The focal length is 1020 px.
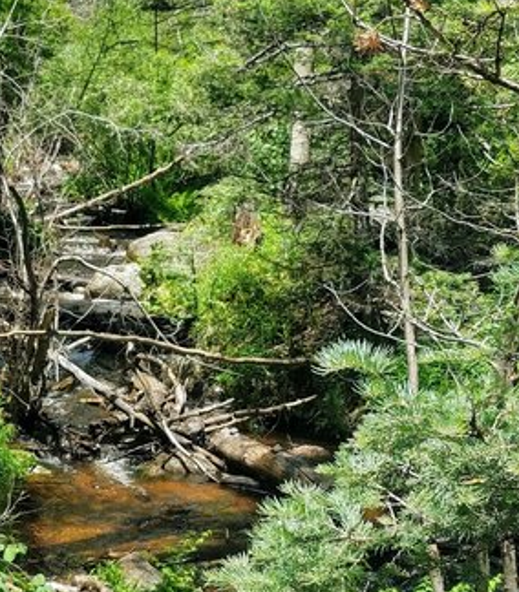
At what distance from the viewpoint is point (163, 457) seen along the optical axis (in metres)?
9.24

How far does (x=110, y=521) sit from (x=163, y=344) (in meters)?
1.45

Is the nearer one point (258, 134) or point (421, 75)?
point (421, 75)

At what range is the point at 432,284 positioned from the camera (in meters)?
6.66

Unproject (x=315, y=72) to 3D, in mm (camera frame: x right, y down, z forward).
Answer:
(526, -2116, 9587)

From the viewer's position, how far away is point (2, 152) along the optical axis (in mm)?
7835

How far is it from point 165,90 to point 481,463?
14343 millimetres

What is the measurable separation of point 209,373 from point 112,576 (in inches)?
164

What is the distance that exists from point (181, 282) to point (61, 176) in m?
1.89

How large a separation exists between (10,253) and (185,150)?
6.29 feet

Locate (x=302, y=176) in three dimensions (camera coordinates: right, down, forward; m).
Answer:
(0.45, -1.26, 10.69)

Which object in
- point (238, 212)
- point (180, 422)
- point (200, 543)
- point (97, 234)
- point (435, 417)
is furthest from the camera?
point (97, 234)

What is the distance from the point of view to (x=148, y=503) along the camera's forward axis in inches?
328

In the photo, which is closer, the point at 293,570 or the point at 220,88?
the point at 293,570

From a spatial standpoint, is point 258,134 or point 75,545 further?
point 258,134

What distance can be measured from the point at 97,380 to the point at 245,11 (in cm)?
391

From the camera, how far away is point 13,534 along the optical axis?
683 centimetres

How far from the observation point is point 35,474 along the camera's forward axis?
8.51m

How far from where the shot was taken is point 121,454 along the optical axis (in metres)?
9.26

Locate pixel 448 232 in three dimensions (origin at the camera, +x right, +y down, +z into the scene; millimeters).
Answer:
(1738, -584, 9444)

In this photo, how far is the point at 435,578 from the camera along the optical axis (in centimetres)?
405

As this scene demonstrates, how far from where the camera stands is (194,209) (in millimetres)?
16099

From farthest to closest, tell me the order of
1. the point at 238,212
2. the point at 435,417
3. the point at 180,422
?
the point at 238,212 > the point at 180,422 > the point at 435,417
